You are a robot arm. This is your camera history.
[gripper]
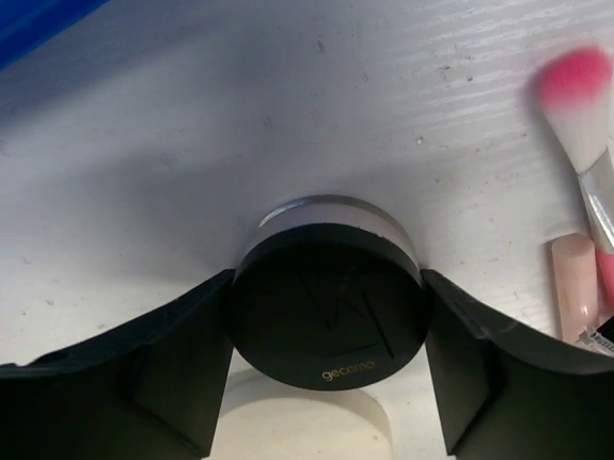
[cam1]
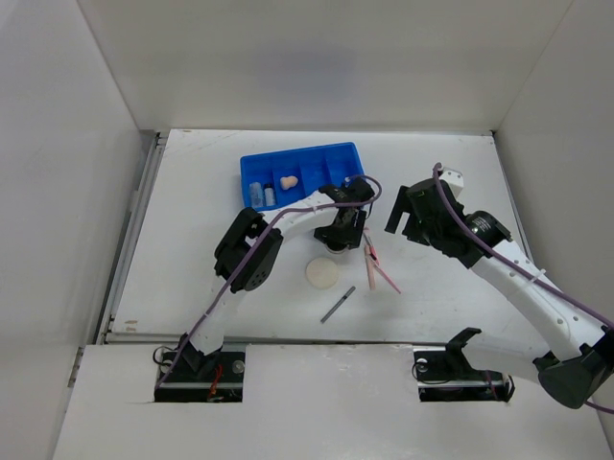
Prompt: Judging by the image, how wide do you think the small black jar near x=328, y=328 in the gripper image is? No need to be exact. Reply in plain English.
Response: The real width of the small black jar near x=328, y=328 in the gripper image is roughly 2 inches.

